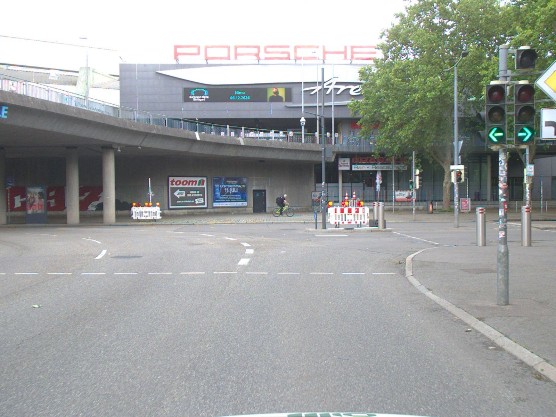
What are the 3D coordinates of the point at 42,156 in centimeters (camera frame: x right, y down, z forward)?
(-1883, -398, 4573)

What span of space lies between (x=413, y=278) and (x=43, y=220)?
34.6 metres

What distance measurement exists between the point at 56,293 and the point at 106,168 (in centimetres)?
3154

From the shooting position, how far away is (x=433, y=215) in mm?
44945

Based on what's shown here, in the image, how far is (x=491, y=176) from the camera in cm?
6653

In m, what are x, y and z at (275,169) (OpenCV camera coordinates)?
(-0.23, -3.73, 55.56)

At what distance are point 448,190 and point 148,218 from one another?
2511cm

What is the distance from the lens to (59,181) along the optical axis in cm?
4874

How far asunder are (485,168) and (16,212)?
45.6 meters

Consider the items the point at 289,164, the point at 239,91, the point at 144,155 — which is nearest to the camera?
the point at 144,155

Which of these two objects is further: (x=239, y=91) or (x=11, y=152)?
(x=239, y=91)

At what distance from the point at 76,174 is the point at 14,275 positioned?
2949cm

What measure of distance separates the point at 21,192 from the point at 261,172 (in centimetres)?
2114

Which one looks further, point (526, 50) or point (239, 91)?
point (239, 91)

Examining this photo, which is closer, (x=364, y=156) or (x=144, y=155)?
(x=144, y=155)

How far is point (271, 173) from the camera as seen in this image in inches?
2174

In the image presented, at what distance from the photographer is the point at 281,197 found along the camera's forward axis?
149ft

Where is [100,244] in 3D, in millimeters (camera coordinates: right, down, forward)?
(-6445, 1260, 20778)

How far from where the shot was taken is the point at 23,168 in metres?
48.3

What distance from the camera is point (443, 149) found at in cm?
5421

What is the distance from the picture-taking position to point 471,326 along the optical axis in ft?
23.1

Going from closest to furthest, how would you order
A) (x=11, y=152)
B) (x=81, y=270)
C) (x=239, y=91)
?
(x=81, y=270) → (x=11, y=152) → (x=239, y=91)

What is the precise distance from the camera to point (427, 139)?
4430 cm
